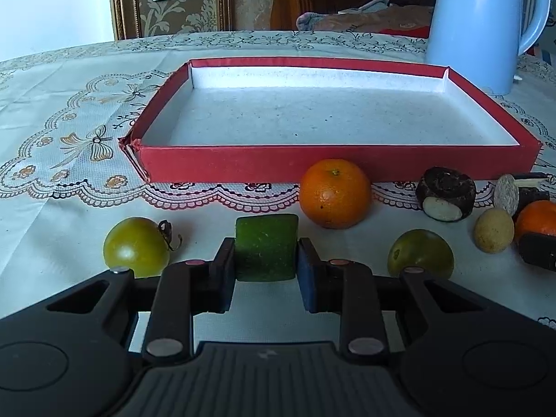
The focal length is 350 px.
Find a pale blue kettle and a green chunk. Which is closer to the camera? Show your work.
Pale blue kettle: at (475, 37), depth ≈ 38.6 cm
Green chunk: at (266, 240), depth ≈ 13.9 cm
Compare the depths: 13.9 < 38.6
Closer to the camera: green chunk
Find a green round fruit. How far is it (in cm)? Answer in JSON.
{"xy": [424, 248], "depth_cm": 15.0}
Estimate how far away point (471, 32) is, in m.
0.387
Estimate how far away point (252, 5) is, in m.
1.197
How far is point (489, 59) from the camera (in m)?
0.390
